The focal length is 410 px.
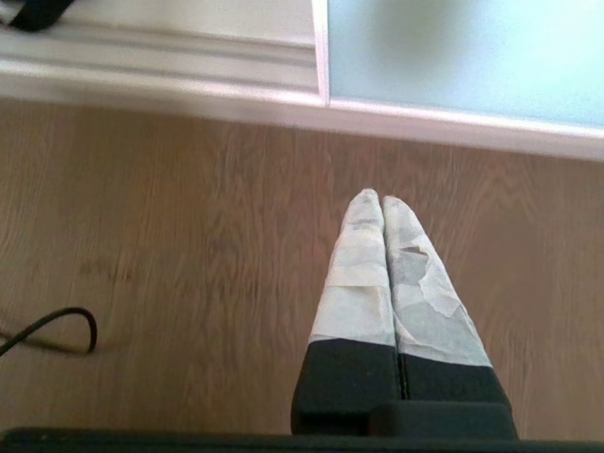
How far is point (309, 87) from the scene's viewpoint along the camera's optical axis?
612 millimetres

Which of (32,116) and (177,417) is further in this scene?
(32,116)

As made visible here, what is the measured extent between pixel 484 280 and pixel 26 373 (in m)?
0.716

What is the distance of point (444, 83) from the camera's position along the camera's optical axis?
1.656 ft

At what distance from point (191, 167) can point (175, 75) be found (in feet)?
0.457

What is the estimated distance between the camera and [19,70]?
0.643 meters

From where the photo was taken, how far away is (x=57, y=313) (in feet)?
2.135

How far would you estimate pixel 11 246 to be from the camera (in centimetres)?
67.2

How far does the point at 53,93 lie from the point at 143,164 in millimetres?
178

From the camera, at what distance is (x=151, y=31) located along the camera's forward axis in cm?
63.8

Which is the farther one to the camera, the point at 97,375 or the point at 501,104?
the point at 97,375

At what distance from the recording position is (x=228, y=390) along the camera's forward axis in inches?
24.30

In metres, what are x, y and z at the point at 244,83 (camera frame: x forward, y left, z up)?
(0.620, 0.085, 0.214)

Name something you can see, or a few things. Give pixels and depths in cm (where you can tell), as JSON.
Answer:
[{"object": "black cable", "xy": [19, 340]}, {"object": "frosted blue-green sliding wardrobe door", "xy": [535, 56], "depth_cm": 42.1}]

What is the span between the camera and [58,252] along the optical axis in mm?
667

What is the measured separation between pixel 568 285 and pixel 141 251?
2.269ft

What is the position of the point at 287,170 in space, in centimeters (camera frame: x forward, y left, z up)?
(66.9, 2.2, 9.1)

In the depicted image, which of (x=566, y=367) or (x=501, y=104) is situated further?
(x=566, y=367)
